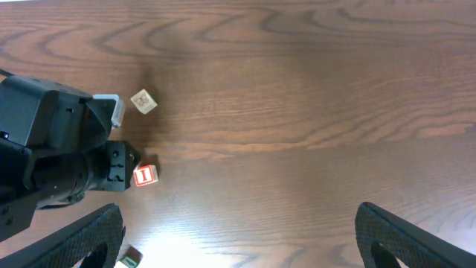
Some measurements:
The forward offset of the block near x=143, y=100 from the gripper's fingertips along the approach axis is 0.344 m.
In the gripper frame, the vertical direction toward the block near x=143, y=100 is down.
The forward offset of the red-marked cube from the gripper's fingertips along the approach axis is 0.274 m.
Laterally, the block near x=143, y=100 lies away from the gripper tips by 0.168 m to the left.
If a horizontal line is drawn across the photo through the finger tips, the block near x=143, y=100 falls above it.
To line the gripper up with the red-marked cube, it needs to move 0.156 m to the left.
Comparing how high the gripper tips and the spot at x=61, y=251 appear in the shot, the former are higher.
